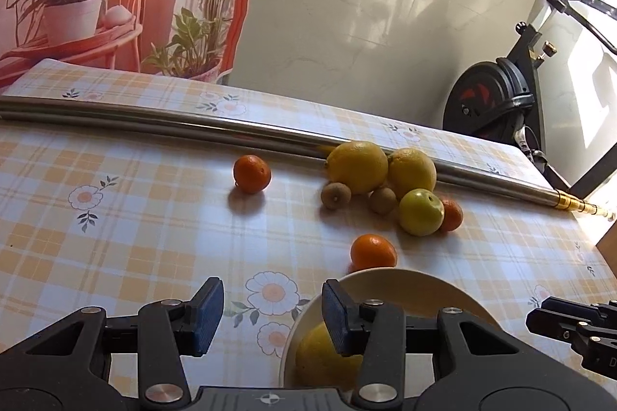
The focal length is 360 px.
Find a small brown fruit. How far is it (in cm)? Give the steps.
Pixel: (335, 195)
Edge pixels: (320, 196), (351, 196)
Apparent size = 351 − 320 = 31 px
Real size ≈ 2.9 cm
Distance = focal length × real size ÷ apparent size = 360 × 2.9 ÷ 31 = 33.7 cm
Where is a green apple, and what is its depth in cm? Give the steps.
Pixel: (421, 211)
Edge pixels: (421, 188), (421, 236)
Apparent size = 236 − 188 = 48 px
Real size ≈ 4.6 cm
Distance = focal length × real size ÷ apparent size = 360 × 4.6 ÷ 48 = 34.5 cm
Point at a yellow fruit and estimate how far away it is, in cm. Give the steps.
Pixel: (356, 165)
Edge pixels: (357, 141), (357, 194)
Apparent size = 194 − 141 = 53 px
Real size ≈ 5.2 cm
Distance = focal length × real size ÷ apparent size = 360 × 5.2 ÷ 53 = 35.3 cm
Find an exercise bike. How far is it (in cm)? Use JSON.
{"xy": [494, 103], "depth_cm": 113.3}
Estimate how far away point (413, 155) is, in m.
0.357
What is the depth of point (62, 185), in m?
0.290
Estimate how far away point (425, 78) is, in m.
1.486
